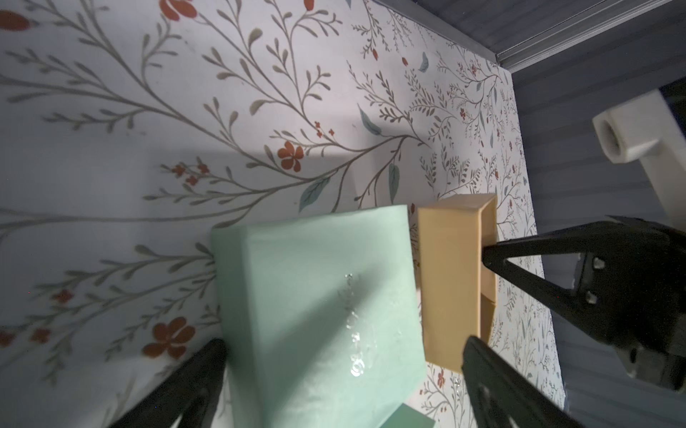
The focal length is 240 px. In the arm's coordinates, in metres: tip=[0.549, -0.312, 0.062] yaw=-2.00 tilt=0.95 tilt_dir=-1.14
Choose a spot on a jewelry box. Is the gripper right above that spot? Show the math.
Jewelry box: pixel (315, 281)
Going straight down, the gripper lands at: (342, 349)
Gap right in the image: about -0.015 m
Gap up in the image: about 0.025 m
Image right, in the arm's axes = (cos(yaw), sin(yaw)) = (cos(-2.00), sin(-2.00)) = (-0.416, -0.909)
Image up, in the arm's axes = (-sin(yaw), cos(yaw)) = (0.909, -0.416)
Move = gap right * image right + gap up * image up = -0.015 * (-0.416, -0.909) + 0.025 * (0.909, -0.416) = (0.029, 0.003) m
Goal = tip + move = (0.549, -0.312) + (0.029, 0.003) = (0.578, -0.309) m
Distance to move = sqrt(0.029^2 + 0.003^2) = 0.029 m
Lined up (within 0.02 m)? 0.029 >= 0.02, so no
